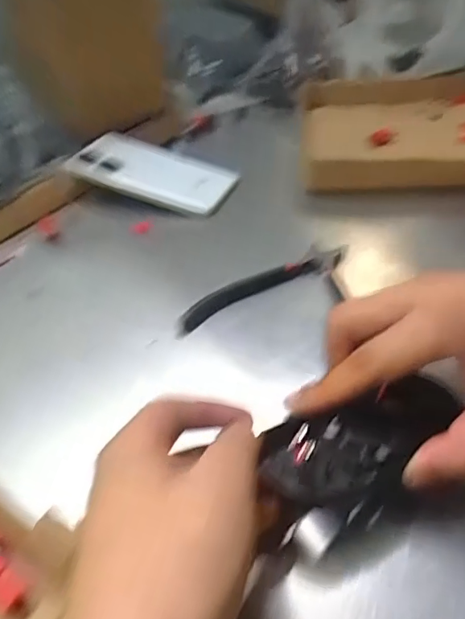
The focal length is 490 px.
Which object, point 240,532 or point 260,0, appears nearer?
point 240,532

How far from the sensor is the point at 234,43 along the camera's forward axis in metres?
0.756

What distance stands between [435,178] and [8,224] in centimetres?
41.3

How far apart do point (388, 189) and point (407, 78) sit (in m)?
0.241

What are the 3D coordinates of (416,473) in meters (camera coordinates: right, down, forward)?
(0.085, 0.075, 0.227)

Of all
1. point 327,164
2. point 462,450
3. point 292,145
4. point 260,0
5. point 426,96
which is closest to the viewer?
point 462,450

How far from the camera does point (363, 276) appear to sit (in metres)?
0.520

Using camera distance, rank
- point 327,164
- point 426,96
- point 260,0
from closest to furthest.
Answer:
point 327,164
point 426,96
point 260,0

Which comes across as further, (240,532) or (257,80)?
(257,80)

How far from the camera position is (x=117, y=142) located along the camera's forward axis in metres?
0.516

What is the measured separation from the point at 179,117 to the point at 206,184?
0.571ft

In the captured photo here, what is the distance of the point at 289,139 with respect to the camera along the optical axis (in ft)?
2.248

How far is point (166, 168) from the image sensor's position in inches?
19.77

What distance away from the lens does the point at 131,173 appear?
1.624 ft

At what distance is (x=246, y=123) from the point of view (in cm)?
67.3

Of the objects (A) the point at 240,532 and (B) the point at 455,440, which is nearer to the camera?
(A) the point at 240,532

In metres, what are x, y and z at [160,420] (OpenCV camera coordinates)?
(-0.032, 0.048, 0.216)

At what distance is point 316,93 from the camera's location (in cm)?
62.6

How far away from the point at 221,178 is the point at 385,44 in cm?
45.7

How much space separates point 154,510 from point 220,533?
0.081ft

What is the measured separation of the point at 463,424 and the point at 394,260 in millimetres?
303

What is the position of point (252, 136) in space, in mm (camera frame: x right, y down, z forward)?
(28, -244, 687)

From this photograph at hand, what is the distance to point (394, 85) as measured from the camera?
61.7 centimetres
